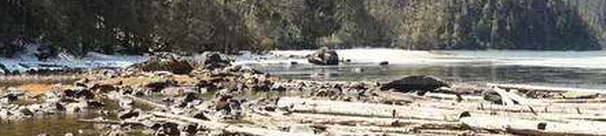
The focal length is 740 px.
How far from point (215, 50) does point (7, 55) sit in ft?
84.9

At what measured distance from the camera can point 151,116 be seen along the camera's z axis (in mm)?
16777

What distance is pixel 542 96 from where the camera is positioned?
69.5 feet

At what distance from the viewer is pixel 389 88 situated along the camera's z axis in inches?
989

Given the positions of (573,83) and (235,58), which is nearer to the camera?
(573,83)

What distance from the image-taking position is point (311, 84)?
31057mm

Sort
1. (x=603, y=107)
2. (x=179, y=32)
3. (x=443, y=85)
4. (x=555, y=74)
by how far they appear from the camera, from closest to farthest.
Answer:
(x=603, y=107)
(x=443, y=85)
(x=555, y=74)
(x=179, y=32)

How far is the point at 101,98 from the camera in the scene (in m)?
24.1

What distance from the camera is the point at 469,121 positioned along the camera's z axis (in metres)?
13.3

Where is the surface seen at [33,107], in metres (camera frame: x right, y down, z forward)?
(-7.09, 1.05, 19.47)

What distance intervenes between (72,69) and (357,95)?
1029 inches

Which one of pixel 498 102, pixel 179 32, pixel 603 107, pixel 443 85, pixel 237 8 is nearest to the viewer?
pixel 603 107

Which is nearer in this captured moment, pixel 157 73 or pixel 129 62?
pixel 157 73

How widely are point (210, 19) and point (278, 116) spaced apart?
57624 millimetres

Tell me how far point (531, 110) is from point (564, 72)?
106 feet

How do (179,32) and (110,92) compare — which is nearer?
(110,92)

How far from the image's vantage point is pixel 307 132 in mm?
13237

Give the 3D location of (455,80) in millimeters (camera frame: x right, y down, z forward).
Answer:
(7589, 615, 36977)

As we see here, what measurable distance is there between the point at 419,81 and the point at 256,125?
929 centimetres

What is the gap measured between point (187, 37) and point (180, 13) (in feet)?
22.2

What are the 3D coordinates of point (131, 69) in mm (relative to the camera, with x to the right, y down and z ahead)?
(-9917, 79, 42733)

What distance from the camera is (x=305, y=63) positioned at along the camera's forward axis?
2356 inches

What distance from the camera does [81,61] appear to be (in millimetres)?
52524
